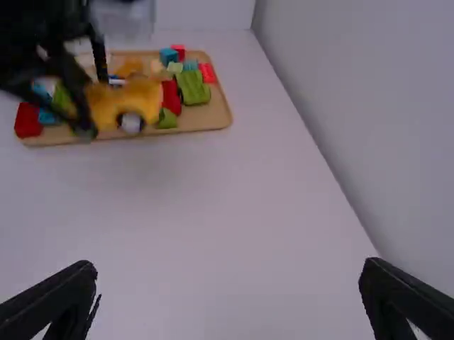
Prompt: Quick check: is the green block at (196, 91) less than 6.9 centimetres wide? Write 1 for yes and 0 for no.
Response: 1

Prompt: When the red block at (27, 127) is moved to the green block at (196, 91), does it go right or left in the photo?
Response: right

